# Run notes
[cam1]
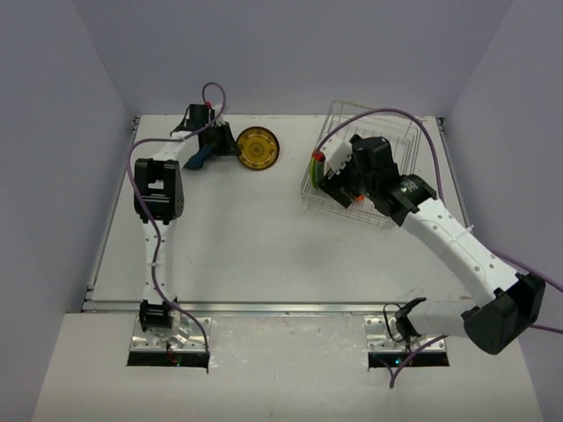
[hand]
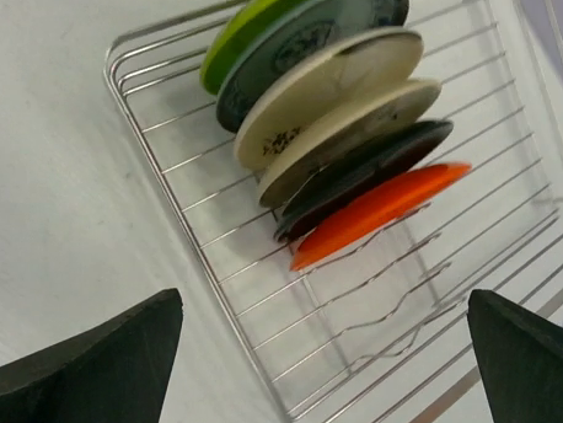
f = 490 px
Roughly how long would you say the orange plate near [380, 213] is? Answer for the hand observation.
My estimate is 11.8cm.

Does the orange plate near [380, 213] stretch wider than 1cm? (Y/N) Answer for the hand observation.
Y

